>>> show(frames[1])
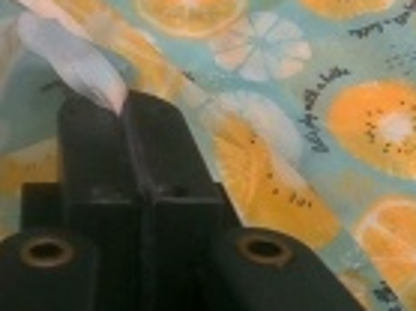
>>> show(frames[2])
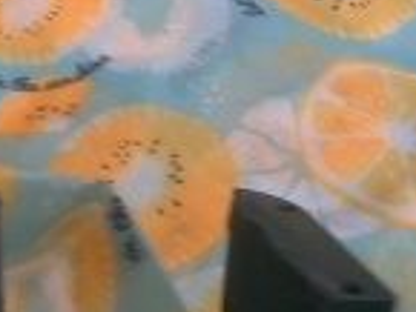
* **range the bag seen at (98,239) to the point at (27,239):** 0.6 inches
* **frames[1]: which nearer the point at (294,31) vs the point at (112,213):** the point at (112,213)
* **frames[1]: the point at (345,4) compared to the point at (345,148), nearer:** the point at (345,148)
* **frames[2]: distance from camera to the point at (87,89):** 6.7 inches
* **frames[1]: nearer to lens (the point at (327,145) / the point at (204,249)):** the point at (204,249)
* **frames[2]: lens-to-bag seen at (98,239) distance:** 5.6 inches
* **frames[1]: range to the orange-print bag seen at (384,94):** 10.8 inches
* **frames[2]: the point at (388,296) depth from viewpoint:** 3.0 inches
